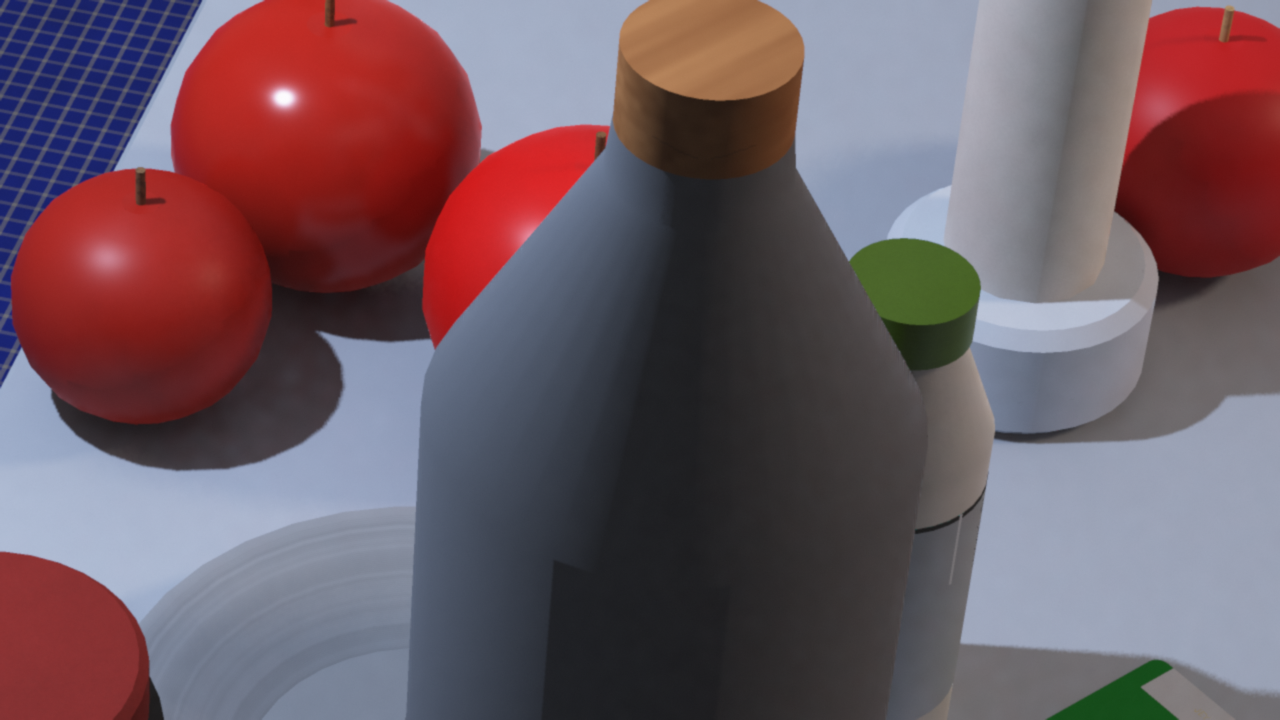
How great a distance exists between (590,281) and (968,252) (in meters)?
0.392

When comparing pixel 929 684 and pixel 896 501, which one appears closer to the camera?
pixel 896 501

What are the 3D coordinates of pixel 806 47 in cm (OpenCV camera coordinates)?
(4.8, -9.0, 120.1)

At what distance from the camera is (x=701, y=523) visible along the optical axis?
0.686m

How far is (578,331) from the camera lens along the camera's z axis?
0.685 m

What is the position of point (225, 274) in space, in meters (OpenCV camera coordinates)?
(-0.102, -0.021, 1.027)

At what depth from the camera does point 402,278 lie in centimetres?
110.9

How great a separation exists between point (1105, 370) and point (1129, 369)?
1.2 cm

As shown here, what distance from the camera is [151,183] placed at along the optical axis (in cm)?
103.7

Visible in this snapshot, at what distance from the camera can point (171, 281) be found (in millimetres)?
1019

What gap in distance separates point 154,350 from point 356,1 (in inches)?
4.60

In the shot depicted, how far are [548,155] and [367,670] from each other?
13.7 cm

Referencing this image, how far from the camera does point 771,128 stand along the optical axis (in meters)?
0.668

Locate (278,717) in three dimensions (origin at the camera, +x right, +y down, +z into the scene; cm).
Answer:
(-8.5, 8.4, 97.7)

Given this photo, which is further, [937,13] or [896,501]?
[937,13]

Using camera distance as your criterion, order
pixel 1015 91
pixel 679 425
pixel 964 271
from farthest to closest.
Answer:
pixel 1015 91, pixel 964 271, pixel 679 425

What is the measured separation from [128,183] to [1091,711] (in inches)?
10.65

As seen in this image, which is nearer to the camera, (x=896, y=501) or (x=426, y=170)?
(x=896, y=501)

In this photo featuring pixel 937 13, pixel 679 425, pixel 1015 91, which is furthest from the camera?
pixel 937 13

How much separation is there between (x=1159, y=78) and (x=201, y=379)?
26.5 centimetres

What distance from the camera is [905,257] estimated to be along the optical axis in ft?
3.020

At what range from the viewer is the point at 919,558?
3.079 ft

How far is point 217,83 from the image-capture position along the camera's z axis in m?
1.064
